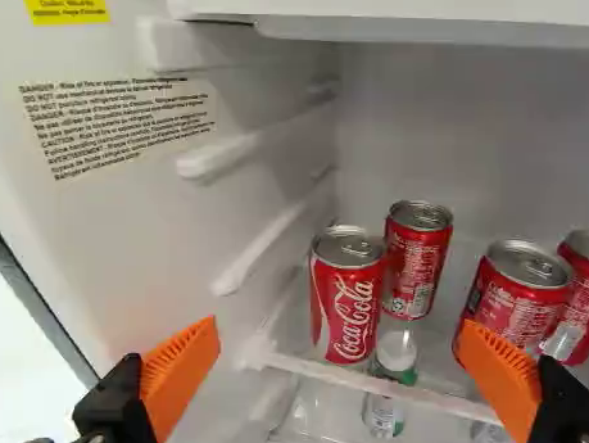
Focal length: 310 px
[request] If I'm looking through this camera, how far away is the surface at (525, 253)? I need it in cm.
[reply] 19
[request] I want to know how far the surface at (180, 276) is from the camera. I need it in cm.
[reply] 19
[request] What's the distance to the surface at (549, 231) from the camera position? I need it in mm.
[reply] 353
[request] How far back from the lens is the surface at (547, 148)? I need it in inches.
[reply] 13
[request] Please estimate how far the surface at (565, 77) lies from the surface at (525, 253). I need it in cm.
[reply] 23
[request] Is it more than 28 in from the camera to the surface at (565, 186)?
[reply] No.
